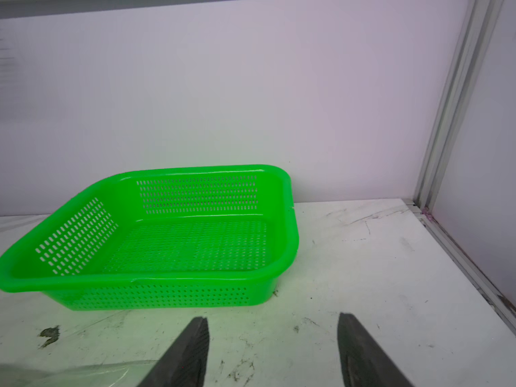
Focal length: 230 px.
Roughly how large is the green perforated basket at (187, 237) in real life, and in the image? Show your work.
True size: about 37.5 cm
Edge pixels: (15, 243), (297, 233)
Apparent size = sqrt((297 - 15)^2 + (243 - 233)^2) = 282 px
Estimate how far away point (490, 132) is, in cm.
35.7
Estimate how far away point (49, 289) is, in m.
0.251
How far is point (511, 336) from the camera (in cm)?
27.2
